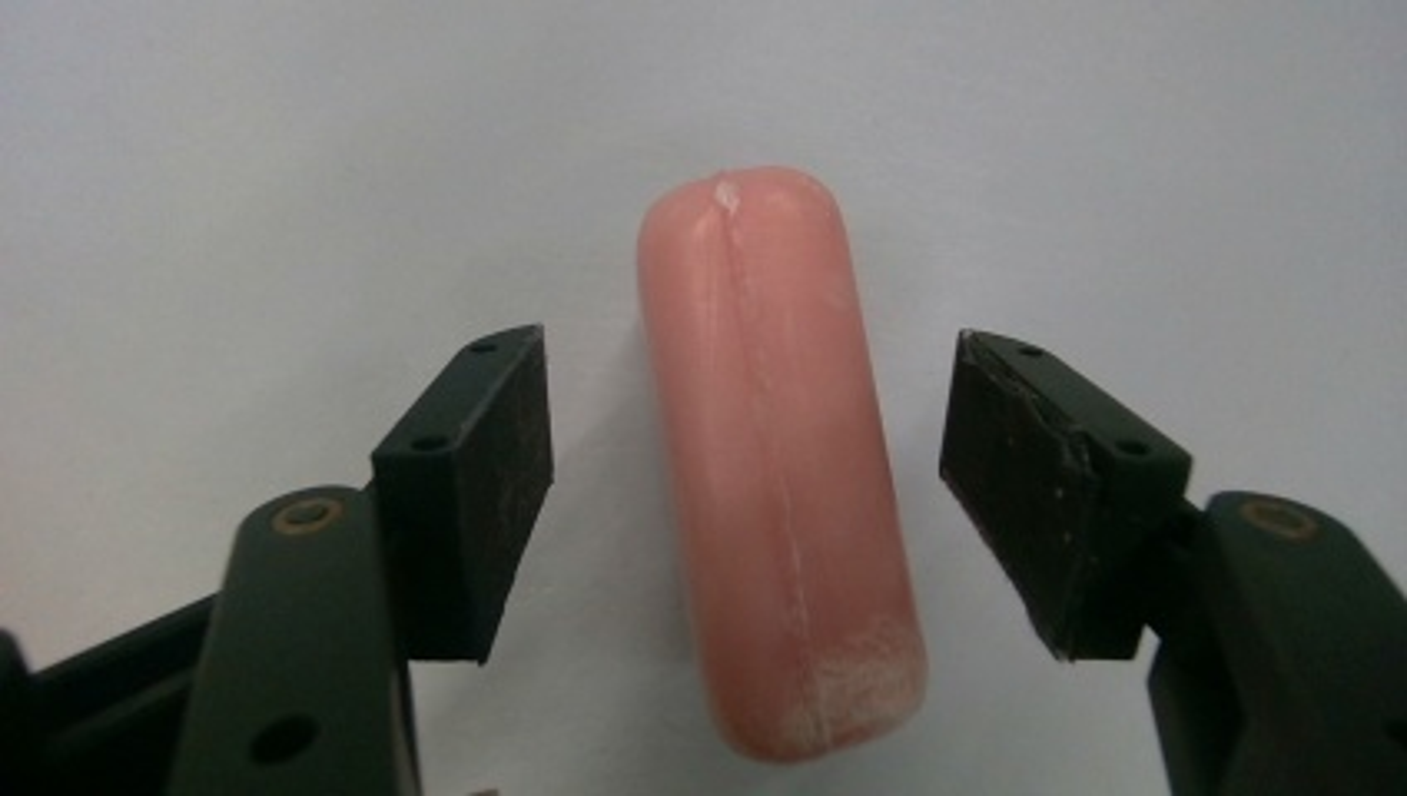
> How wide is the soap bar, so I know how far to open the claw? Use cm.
3
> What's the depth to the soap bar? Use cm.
9
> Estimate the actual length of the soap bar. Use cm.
8
